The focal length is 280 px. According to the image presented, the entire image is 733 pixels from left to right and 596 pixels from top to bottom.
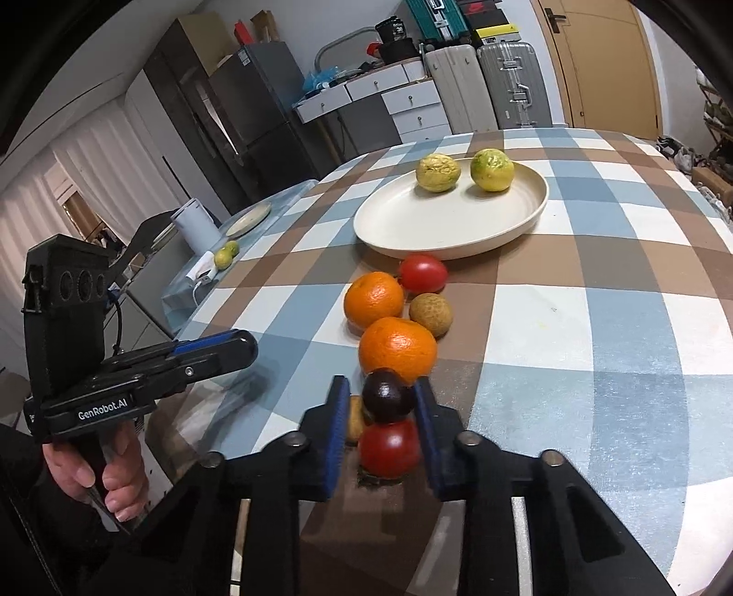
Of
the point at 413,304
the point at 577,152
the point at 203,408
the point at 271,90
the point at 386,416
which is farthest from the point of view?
the point at 271,90

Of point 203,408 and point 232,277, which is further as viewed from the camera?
point 232,277

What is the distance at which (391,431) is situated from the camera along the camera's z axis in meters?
0.11

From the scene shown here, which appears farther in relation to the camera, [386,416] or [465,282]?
[465,282]

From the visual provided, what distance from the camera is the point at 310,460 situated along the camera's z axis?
72 millimetres

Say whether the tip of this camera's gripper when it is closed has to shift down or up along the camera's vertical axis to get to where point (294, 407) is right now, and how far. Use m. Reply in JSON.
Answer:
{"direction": "down", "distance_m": 0.028}

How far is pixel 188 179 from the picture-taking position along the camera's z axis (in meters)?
2.68

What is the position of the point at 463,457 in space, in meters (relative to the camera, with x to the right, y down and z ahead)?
(0.025, 0.041, 0.073)

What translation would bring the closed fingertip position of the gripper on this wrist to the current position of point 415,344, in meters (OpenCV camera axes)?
(0.017, -0.022, 0.014)

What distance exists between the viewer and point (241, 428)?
190mm

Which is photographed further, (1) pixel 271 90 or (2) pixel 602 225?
(1) pixel 271 90

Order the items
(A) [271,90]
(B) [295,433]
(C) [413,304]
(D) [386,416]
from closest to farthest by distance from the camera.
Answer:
(B) [295,433] < (D) [386,416] < (C) [413,304] < (A) [271,90]

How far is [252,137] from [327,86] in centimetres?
90.3

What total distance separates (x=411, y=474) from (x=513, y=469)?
0.255 ft

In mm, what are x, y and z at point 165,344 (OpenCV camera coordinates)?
(-164, 21, 168)

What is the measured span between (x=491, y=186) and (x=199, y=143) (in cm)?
347.8

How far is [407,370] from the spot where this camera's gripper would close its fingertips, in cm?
1.9

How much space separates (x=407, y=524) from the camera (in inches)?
4.42

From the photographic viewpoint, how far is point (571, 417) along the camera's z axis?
0.379 feet

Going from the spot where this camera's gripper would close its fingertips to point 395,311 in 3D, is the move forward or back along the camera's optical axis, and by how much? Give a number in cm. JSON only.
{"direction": "forward", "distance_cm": 6.1}

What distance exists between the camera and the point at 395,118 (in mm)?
1665

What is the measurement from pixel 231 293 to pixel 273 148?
95.69 inches

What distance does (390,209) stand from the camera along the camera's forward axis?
12.67 inches

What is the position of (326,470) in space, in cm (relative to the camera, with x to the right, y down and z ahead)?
(-1.5, 4.3, 6.9)

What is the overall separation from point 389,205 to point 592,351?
27.6cm

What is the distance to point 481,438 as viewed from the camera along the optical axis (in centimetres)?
7.7

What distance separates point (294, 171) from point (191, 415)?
2.58 metres
